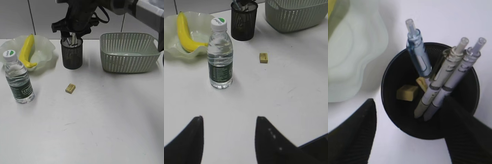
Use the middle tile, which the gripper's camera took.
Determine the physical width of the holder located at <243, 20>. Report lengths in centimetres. About 7.6 centimetres.
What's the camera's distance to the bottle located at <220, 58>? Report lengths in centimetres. About 38.3 centimetres.
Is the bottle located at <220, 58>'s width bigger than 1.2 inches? Yes.
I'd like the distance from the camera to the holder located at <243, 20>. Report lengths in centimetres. About 54.8 centimetres.
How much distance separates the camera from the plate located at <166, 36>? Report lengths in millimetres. About 582 millimetres.
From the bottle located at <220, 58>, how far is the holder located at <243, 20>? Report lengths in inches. About 8.7 inches.
